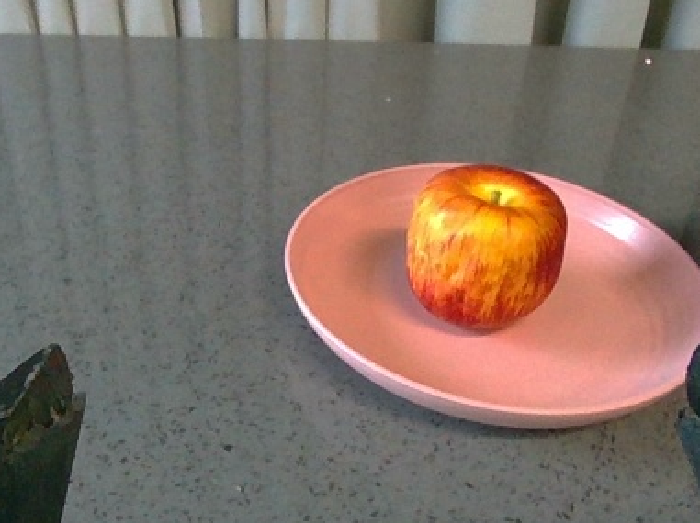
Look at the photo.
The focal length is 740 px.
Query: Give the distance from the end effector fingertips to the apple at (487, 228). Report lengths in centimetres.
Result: 20.7
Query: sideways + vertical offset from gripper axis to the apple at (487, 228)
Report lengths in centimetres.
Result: 6.7 right, then 8.9 down
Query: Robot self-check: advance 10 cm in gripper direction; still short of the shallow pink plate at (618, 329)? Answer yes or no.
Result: Yes
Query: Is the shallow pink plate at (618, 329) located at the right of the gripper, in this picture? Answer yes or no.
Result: Yes
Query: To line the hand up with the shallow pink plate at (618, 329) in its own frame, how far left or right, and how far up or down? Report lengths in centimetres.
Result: 13.7 right, then 14.9 down
